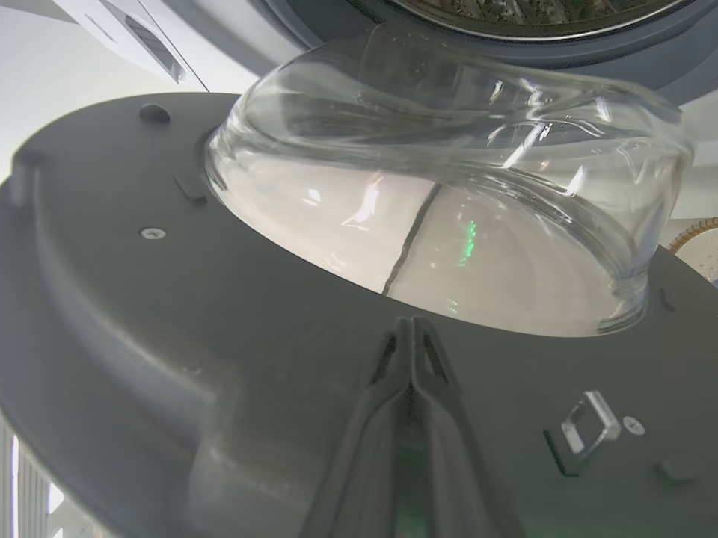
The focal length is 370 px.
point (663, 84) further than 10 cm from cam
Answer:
yes
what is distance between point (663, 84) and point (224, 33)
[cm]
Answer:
33.5
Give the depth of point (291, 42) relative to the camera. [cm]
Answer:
29.1
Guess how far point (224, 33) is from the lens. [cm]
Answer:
29.6
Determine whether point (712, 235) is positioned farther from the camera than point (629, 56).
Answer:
yes
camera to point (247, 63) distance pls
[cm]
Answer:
32.2
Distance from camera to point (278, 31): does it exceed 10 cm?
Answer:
yes
